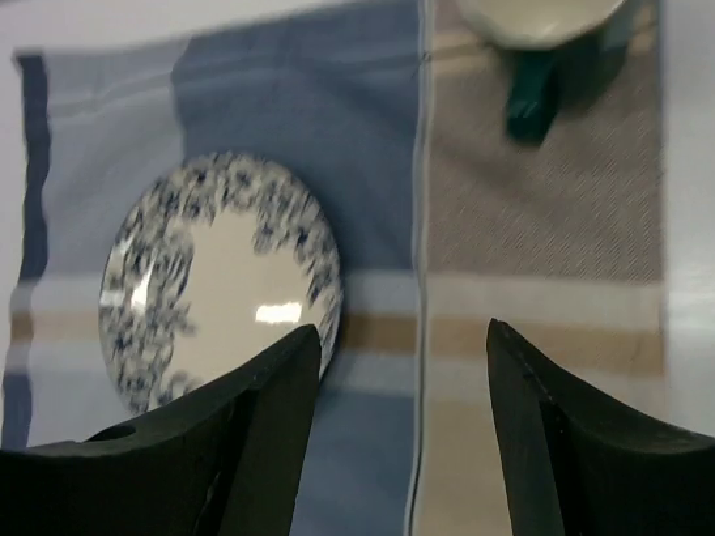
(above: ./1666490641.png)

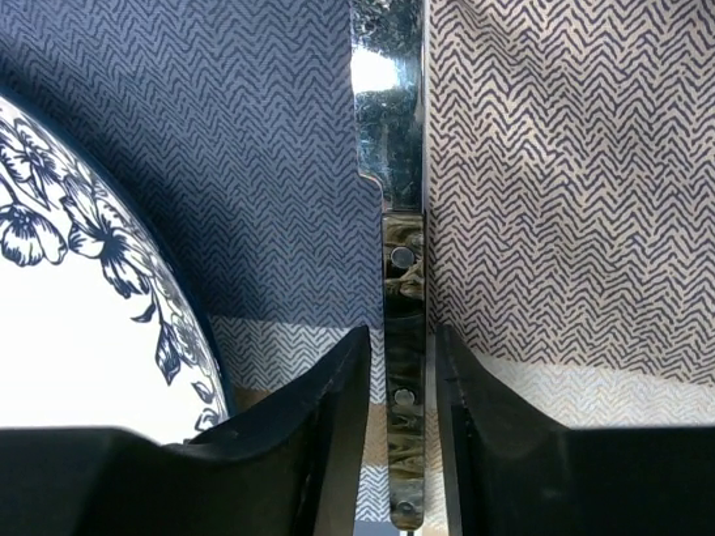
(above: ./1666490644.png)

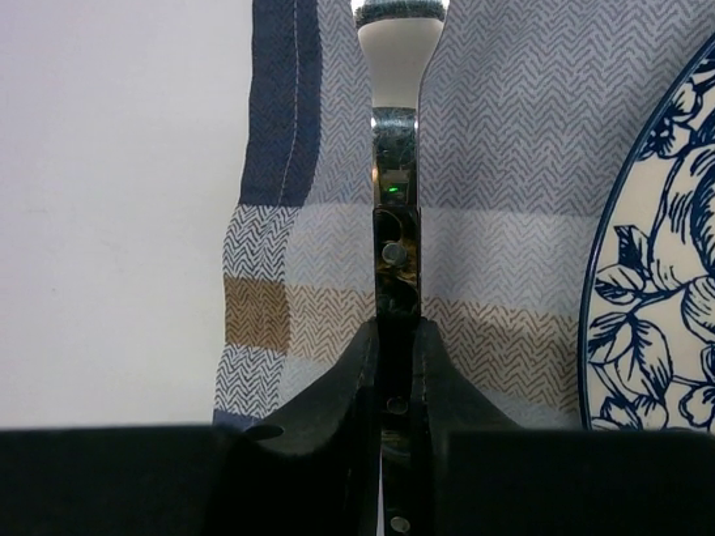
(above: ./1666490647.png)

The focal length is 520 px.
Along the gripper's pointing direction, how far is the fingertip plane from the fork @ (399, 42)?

roughly 3.7 centimetres

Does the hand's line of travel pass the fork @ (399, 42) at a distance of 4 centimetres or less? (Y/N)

N

